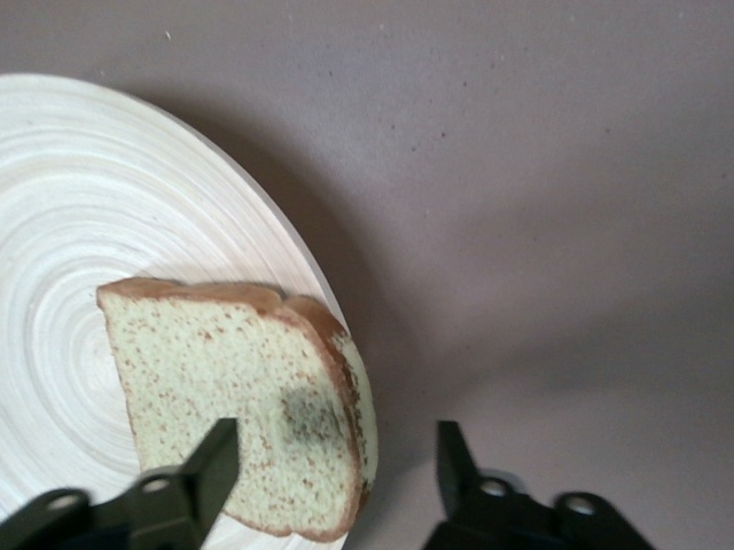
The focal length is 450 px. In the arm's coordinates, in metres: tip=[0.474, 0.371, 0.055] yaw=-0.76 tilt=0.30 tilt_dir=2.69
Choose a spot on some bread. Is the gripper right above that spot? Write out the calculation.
Bread: at (204, 352)
Spot straight below the gripper: (345, 430)
Gap right in the image ≈ -0.069 m
Gap up in the image ≈ 0.020 m
Image right, in the arm's axes = (cos(yaw), sin(yaw)) = (cos(-0.76), sin(-0.76)) = (0.725, -0.689)
Image up, in the arm's axes = (-sin(yaw), cos(yaw)) = (0.689, 0.725)
Move = gap right * image right + gap up * image up = -0.069 * (0.725, -0.689) + 0.020 * (0.689, 0.725) = (-0.036, 0.062) m
Goal = tip + move = (0.474, 0.371) + (-0.036, 0.062) = (0.438, 0.433) m
Distance to move = sqrt((-0.036)^2 + 0.062^2) = 0.072 m
Lined up (within 0.02 m)? 0.072 >= 0.02, so no
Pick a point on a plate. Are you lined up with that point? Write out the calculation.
Plate: at (116, 191)
Spot straight below the gripper: (345, 430)
Gap right in the image ≈ -0.124 m
Gap up in the image ≈ 0.089 m
Image right, in the arm's axes = (cos(yaw), sin(yaw)) = (cos(-0.76), sin(-0.76)) = (0.725, -0.689)
Image up, in the arm's axes = (-sin(yaw), cos(yaw)) = (0.689, 0.725)
Move = gap right * image right + gap up * image up = -0.124 * (0.725, -0.689) + 0.089 * (0.689, 0.725) = (-0.029, 0.150) m
Goal = tip + move = (0.474, 0.371) + (-0.029, 0.150) = (0.445, 0.521) m
Distance to move = sqrt((-0.029)^2 + 0.150^2) = 0.153 m
Lined up (within 0.02 m)? 0.153 >= 0.02, so no
